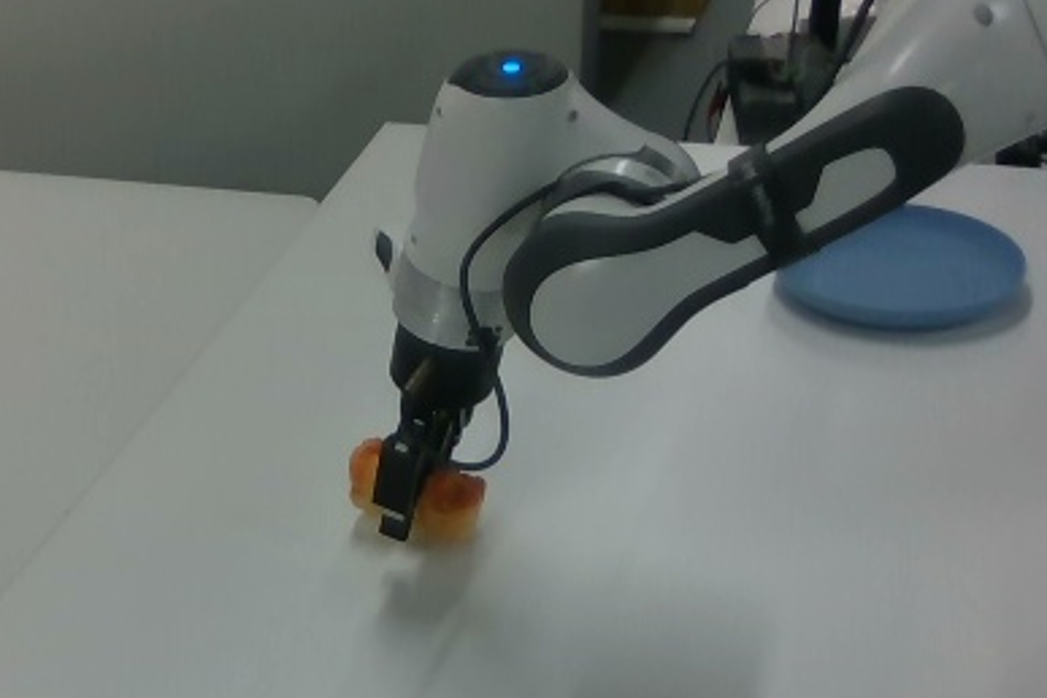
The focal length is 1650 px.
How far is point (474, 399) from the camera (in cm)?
112.4
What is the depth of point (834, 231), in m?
0.890
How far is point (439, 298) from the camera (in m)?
1.059
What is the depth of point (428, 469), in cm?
116.1
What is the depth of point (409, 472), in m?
1.126
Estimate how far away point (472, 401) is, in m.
1.125
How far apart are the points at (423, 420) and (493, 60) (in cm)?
24.8
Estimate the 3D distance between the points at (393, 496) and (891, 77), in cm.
43.4
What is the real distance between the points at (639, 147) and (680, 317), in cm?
12.7
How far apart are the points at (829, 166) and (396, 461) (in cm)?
36.0
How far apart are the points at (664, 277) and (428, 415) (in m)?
0.246
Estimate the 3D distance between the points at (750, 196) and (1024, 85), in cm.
14.4
